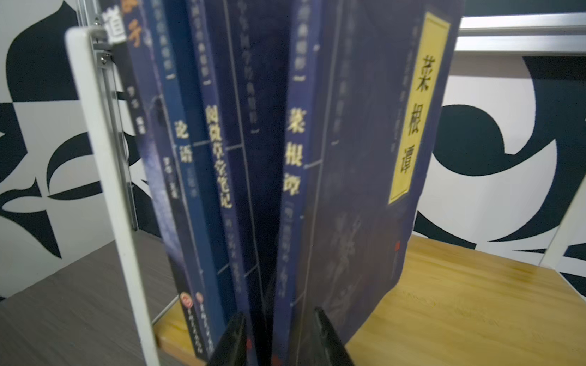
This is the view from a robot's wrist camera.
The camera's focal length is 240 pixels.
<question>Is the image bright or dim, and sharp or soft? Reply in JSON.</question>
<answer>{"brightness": "dim", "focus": "soft"}</answer>
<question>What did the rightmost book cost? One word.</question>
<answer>Unknown</answer>
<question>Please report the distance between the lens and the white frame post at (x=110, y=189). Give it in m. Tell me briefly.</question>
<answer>0.103 meters or so.</answer>
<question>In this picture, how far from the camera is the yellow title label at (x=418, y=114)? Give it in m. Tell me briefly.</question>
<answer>I'd say 0.138 meters.</answer>
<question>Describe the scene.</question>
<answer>Several dark blue books with Chinese titles stand upright on a light wooden shelf with a white metal frame. Dark gripper tips show at the bottom edge. Behind the shelf is a surface with a bold black and white curved pattern.</answer>
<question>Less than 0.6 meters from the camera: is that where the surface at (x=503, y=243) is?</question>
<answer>yes</answer>
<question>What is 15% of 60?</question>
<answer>It's 9</answer>
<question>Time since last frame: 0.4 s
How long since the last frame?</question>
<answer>It has been 0.4 seconds since the last frame.</answer>
